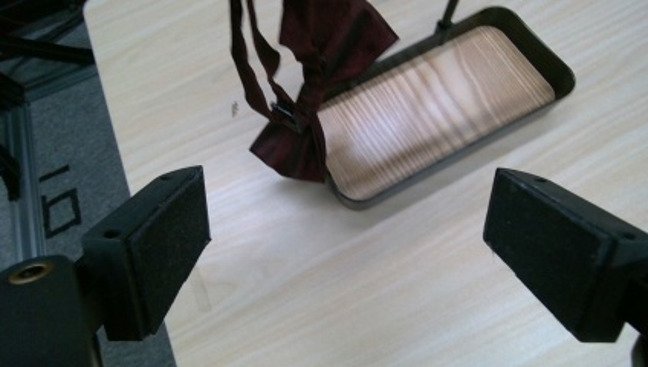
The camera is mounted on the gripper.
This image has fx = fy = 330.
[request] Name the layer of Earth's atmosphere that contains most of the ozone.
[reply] The stratosphere
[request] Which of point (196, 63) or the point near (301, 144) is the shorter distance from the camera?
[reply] The point near (301, 144)
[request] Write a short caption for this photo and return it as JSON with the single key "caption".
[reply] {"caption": "A dark red bow tie hanging beside a wood-bottomed tray on a pale table"}
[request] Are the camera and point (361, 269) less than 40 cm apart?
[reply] Yes
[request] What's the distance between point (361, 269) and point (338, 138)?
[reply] Approximately 10.5 cm
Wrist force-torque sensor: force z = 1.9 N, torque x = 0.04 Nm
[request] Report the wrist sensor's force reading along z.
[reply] 1.9 N
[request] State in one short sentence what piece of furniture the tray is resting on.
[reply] The tray is on a light wooden table.
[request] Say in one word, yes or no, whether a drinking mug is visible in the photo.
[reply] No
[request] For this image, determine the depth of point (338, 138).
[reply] Approximately 27.2 cm
